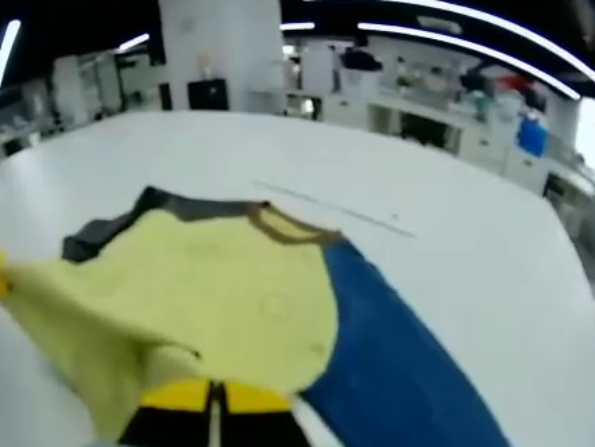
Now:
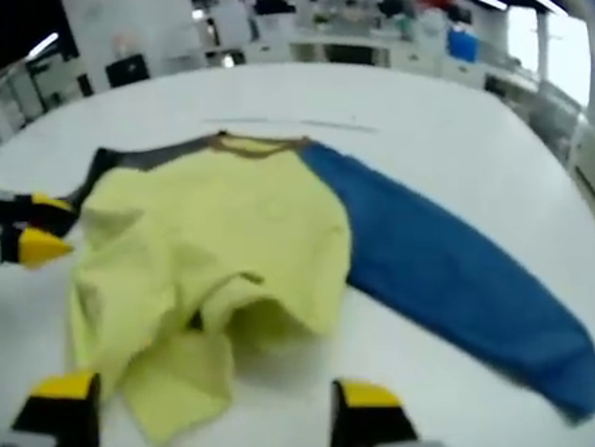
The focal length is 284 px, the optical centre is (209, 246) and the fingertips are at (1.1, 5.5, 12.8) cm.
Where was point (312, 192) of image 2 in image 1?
[316, 298]
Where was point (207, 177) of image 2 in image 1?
[229, 249]
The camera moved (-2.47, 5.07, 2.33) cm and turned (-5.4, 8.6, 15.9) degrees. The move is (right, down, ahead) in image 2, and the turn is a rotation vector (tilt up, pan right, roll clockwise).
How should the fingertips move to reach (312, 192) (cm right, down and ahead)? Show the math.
Same point in image 1: (316, 298)
Lens distortion: too large to triangulate
Depth by eye: about 25.1 cm
Right of the camera: about 9.7 cm
Down from the camera: about -5.0 cm
Offset = (right, down, depth) - fingertips = (9.7, -5.0, 25.1) - (1.1, 5.5, 12.8) = (8.6, -10.5, 12.3) cm
Would the fingertips close on that exact spot? no
